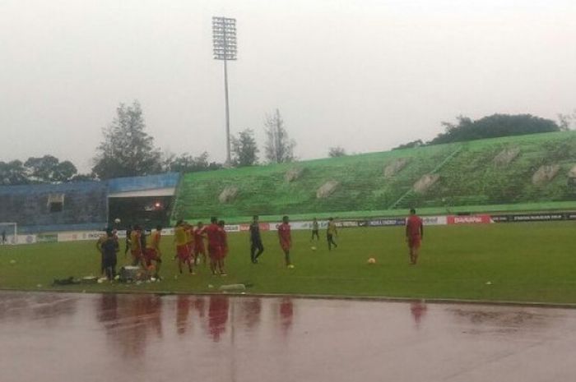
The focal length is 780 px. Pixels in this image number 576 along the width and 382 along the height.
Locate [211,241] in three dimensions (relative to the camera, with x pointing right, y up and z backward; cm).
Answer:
(-228, -149, -2312)

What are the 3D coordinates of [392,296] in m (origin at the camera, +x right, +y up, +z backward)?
(2.13, -2.15, -15.84)

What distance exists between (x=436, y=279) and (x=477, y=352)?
9312 millimetres

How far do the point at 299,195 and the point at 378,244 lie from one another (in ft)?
125

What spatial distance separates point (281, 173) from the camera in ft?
254

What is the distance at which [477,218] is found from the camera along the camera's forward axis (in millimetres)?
53344

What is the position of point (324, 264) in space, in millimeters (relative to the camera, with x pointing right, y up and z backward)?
(1187, -2374, -25297)

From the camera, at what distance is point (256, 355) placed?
10.1 metres

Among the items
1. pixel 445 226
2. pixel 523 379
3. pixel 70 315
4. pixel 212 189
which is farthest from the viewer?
pixel 212 189

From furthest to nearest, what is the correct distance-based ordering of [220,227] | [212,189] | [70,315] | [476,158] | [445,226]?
[212,189] > [476,158] > [445,226] > [220,227] > [70,315]

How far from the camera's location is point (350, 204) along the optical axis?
223ft

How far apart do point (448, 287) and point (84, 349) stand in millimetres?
8775

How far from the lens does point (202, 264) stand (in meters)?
27.5

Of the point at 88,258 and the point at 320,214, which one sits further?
the point at 320,214

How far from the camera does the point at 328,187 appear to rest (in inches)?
2827

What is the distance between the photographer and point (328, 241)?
33062 millimetres

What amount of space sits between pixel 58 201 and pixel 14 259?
4217 cm

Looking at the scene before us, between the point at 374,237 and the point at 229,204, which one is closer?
the point at 374,237

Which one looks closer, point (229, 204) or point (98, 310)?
point (98, 310)

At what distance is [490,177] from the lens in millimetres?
63156

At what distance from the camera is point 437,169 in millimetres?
67562

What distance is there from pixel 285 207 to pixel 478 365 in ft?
206

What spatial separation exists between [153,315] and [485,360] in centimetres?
746
